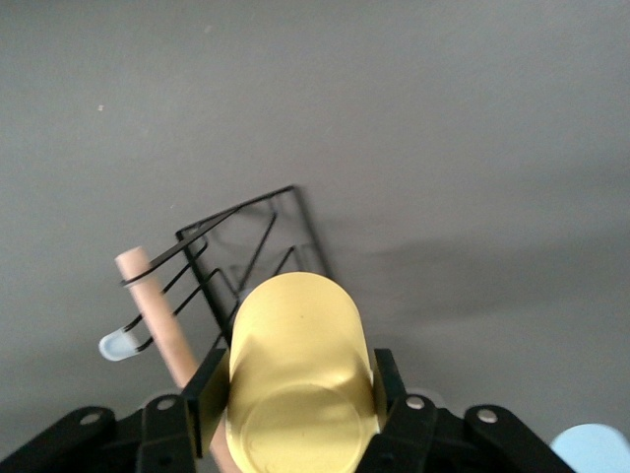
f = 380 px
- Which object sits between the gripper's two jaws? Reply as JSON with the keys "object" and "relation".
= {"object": "yellow cup", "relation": "between the gripper jaws"}
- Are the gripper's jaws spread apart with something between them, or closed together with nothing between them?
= Spread apart, with something between them
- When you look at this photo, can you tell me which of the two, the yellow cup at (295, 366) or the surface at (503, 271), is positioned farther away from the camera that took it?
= surface at (503, 271)
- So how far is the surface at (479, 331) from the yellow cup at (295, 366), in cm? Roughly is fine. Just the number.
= 31
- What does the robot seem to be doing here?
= Gripping or moving a yellow cup
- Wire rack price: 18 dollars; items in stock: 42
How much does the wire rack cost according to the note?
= 18 dollars
